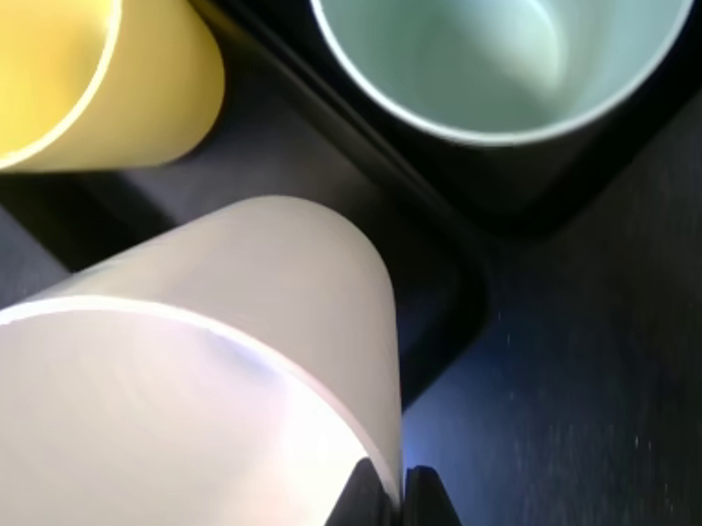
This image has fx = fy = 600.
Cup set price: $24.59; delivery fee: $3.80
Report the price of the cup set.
The cup set costs $24.59.
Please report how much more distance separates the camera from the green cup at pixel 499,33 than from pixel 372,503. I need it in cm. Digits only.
10.9
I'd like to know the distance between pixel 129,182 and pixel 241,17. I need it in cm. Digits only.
6.6
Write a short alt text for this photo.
A robot gripper holds the rim of a pale cup near two other cups and black trays on a dark surface.
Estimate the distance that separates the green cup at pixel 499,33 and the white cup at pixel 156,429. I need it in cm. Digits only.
15.2
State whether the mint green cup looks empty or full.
Empty
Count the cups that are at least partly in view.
There are three cups in view.
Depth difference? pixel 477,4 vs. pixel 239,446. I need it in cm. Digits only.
5.6
